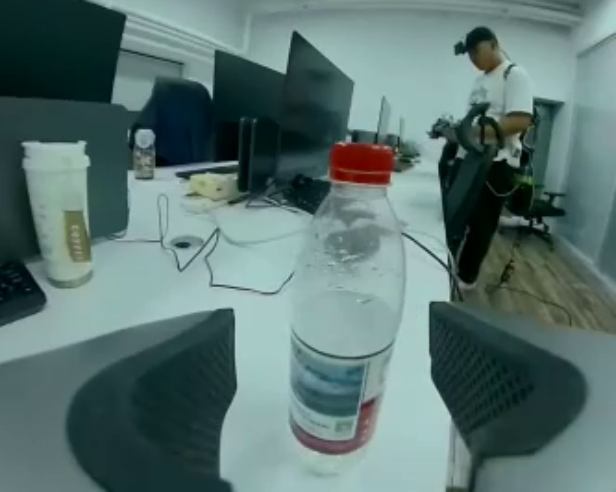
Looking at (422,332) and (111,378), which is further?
(422,332)

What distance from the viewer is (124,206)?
0.484m

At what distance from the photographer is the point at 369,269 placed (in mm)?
132

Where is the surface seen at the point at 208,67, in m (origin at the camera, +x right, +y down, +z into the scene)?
(-1.526, -2.523, 3.403)

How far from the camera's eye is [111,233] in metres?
0.475

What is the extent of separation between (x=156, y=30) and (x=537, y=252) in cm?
488.3

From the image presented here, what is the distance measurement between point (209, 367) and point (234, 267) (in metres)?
0.406

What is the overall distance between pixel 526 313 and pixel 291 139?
73.15 inches

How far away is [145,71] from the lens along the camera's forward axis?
282.2 cm

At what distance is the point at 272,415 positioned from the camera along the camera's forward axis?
0.785ft

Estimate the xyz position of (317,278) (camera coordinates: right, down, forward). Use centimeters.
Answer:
(0.4, 1.6, 13.8)

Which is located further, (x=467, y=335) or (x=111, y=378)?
(x=467, y=335)

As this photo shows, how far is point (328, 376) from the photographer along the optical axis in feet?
0.479

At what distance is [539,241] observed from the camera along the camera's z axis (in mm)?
2735

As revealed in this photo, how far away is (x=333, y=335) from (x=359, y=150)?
9.0 cm

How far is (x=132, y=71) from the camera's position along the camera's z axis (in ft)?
8.810

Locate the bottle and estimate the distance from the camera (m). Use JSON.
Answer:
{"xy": [344, 302], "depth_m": 0.134}

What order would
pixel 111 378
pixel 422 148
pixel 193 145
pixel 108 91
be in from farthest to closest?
pixel 422 148 → pixel 193 145 → pixel 108 91 → pixel 111 378
